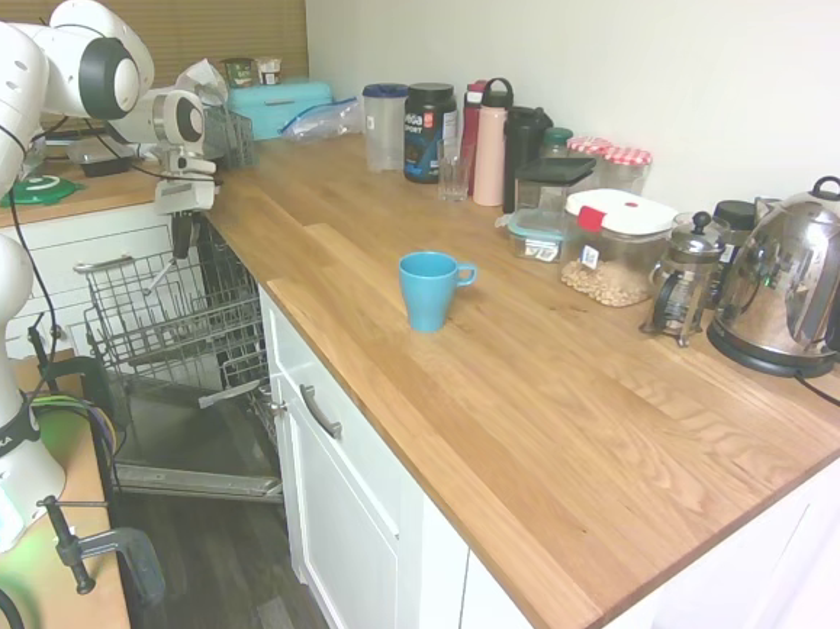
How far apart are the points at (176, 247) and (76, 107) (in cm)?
51.2
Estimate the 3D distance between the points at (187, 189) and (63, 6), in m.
0.439
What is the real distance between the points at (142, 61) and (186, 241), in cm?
43.2
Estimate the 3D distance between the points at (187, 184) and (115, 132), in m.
0.165
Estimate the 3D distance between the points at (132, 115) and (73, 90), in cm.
40.3
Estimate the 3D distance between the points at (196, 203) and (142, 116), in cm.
19.0
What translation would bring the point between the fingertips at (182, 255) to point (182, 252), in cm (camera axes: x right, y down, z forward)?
0.3, -0.6, -0.8
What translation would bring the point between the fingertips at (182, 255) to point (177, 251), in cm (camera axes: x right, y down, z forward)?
-0.6, -0.9, -1.1
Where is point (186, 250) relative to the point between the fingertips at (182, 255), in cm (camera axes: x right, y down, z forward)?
1.0, -1.2, -0.2
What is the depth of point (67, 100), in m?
0.731
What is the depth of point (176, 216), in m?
1.234
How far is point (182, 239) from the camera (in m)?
1.225
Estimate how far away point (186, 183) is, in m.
1.193
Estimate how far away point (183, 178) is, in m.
1.189
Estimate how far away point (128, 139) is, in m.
1.137
